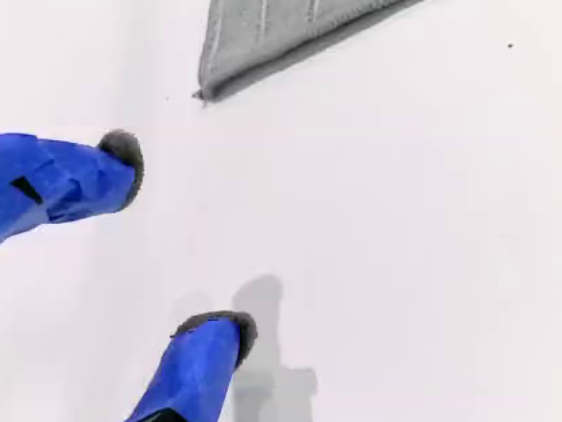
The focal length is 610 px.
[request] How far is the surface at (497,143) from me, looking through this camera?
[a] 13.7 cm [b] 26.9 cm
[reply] a
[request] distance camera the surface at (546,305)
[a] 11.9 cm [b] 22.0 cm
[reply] a
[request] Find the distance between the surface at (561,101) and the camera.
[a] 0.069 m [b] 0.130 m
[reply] b
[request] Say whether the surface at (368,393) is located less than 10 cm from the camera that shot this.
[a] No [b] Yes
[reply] a
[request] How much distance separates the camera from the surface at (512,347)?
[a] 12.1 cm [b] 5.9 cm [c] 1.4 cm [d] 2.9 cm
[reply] a
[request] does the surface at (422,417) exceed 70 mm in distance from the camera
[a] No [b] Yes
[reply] b
